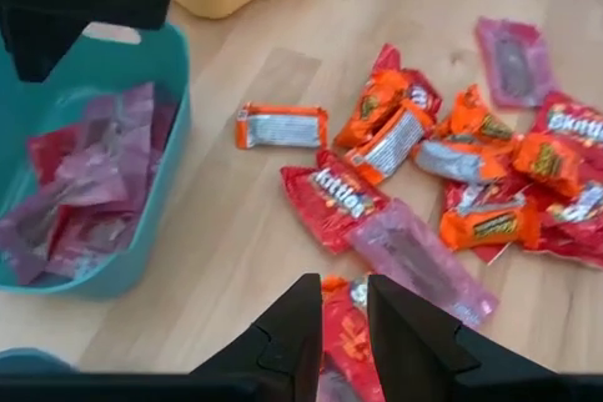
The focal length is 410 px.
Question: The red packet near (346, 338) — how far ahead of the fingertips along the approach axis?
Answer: 5.0 in

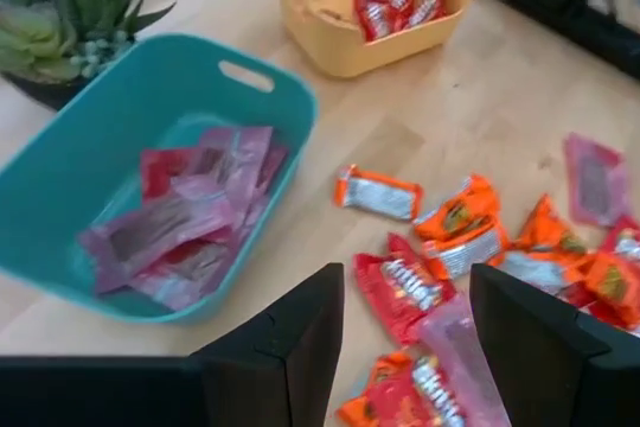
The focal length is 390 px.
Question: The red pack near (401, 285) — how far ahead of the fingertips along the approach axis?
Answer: 6.8 in

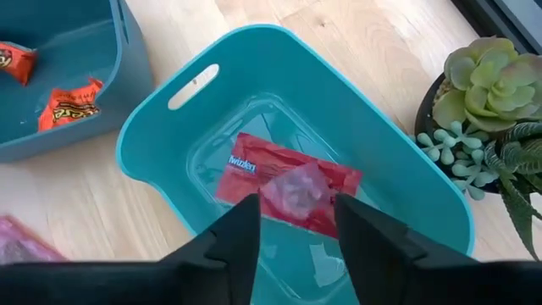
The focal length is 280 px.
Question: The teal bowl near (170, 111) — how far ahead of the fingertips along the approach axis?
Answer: 4.0 in

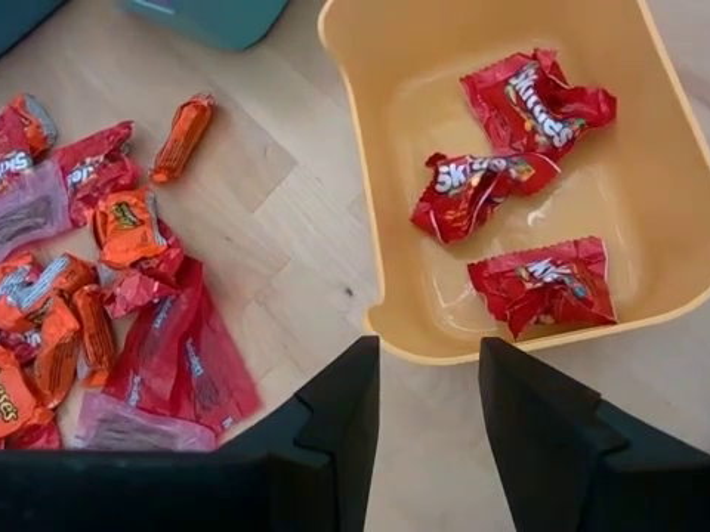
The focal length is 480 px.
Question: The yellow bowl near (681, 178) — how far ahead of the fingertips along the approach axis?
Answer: 3.9 in

